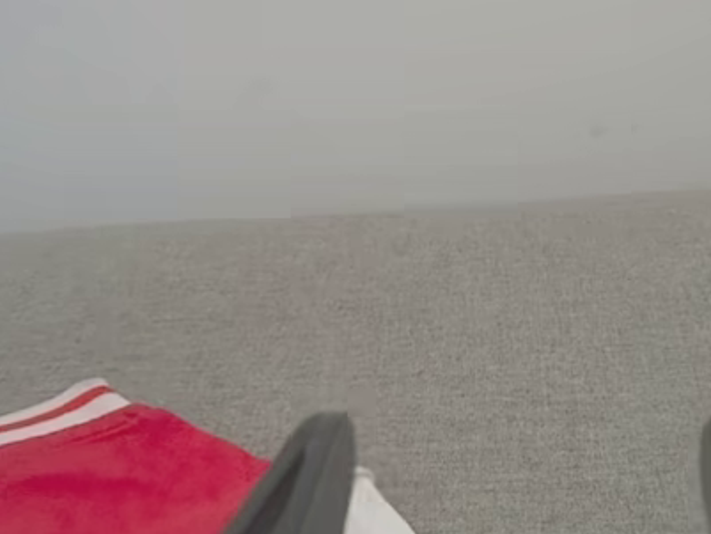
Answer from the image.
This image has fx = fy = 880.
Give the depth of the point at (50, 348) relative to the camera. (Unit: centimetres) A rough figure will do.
Roughly 33 cm.
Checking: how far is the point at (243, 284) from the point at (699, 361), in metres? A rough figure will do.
Roughly 0.17 m.
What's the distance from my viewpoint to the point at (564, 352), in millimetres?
Roughly 288 mm.
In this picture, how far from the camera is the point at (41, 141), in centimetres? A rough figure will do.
Roughly 57 cm.
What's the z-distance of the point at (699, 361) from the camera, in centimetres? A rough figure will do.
Roughly 28 cm.
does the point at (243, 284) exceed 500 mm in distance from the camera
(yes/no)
No.
